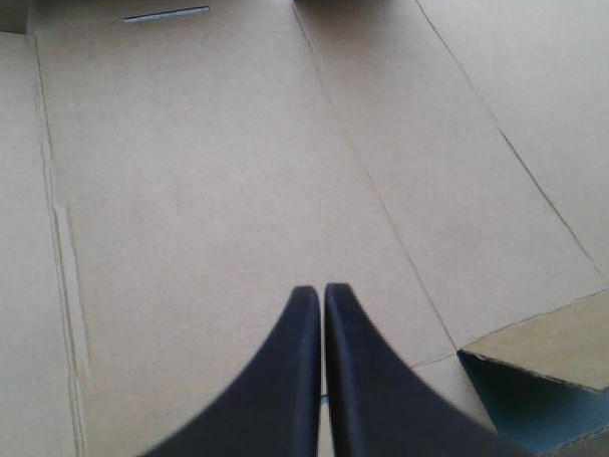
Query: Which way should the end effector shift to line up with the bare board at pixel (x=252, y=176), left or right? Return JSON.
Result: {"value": "left"}
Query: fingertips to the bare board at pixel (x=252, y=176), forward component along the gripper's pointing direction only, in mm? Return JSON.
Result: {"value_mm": 185}
